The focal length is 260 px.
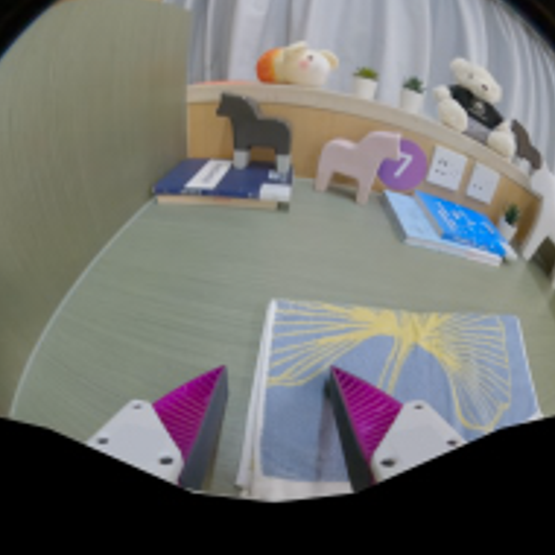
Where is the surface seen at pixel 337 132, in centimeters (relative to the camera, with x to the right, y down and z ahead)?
(11.8, -28.1, 43.2)

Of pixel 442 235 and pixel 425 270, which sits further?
pixel 442 235

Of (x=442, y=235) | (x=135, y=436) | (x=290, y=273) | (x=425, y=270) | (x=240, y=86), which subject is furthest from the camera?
(x=240, y=86)

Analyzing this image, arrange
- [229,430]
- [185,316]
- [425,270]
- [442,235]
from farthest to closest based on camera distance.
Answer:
[442,235] > [425,270] > [185,316] > [229,430]

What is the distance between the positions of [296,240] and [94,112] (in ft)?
1.07

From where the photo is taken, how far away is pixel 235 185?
15.43 inches

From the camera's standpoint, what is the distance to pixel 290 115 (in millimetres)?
423

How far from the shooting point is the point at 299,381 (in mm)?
194

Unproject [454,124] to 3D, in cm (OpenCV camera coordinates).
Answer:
(40.3, -34.3, 38.7)

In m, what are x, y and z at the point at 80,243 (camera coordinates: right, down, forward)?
(-0.249, -0.041, 0.248)

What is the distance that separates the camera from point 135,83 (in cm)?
24.5

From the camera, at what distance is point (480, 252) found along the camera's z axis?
0.36 metres

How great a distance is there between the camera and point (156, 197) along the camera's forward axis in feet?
1.29

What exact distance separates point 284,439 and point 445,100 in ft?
2.21

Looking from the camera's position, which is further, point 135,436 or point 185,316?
point 185,316

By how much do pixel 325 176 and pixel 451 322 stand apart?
0.33 metres

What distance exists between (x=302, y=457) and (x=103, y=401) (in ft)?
0.55

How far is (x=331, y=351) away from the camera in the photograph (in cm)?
22.0

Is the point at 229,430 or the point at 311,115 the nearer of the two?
the point at 229,430

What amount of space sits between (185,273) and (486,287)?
448mm

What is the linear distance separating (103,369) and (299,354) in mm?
183

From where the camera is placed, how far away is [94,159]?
0.23 meters

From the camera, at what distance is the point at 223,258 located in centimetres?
30.6
